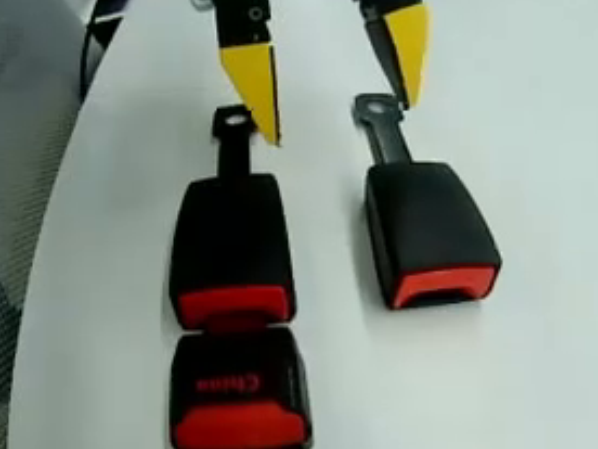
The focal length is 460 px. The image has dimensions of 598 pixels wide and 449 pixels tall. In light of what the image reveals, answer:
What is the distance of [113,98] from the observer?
0.315 meters

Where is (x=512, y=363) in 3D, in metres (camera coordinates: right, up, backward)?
(0.094, -0.059, -0.180)

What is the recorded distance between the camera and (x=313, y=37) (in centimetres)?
36.7

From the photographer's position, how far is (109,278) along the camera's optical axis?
0.698ft

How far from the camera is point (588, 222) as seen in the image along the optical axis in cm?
23.5

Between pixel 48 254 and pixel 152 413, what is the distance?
11.1cm

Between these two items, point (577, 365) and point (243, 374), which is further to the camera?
point (577, 365)

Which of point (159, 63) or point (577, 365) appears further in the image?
point (159, 63)

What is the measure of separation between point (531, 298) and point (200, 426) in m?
0.162

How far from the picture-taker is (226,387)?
5.75 inches

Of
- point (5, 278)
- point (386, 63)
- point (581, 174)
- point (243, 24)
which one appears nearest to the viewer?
point (243, 24)

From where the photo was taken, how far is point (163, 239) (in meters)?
0.227

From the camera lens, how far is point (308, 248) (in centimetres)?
22.2

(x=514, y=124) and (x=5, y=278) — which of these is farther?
(x=514, y=124)

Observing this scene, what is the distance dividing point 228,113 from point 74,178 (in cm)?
10.4

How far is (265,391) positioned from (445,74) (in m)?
0.283

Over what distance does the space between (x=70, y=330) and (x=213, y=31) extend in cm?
28.8

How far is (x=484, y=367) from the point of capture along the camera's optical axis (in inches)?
7.06

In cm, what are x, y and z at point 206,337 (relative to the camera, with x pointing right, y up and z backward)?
(-3.4, -4.1, -16.4)

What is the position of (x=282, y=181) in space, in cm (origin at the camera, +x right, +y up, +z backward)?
(-0.9, 2.4, -25.2)

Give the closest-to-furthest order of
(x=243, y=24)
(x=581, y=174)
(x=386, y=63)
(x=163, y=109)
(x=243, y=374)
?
(x=243, y=374)
(x=243, y=24)
(x=386, y=63)
(x=581, y=174)
(x=163, y=109)

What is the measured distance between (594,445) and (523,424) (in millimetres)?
38

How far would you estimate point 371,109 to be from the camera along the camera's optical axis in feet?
0.923
